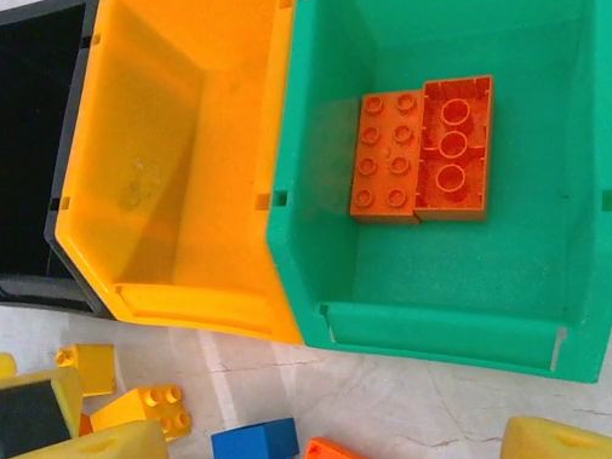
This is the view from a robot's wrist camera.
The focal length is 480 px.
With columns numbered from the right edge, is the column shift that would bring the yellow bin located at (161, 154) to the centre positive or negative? Negative
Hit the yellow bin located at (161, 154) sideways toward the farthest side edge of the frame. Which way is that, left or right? Right
